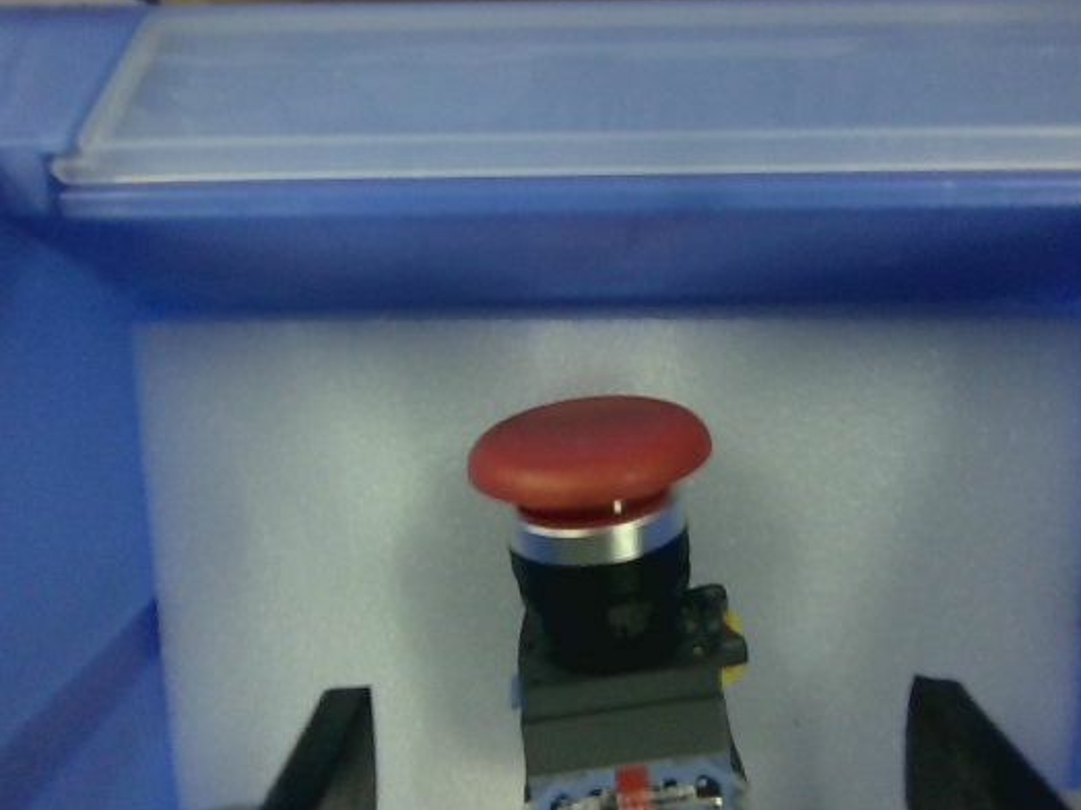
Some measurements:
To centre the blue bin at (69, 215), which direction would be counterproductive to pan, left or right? right
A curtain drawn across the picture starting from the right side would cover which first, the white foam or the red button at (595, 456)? the white foam
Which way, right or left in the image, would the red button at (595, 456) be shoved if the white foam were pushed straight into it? left
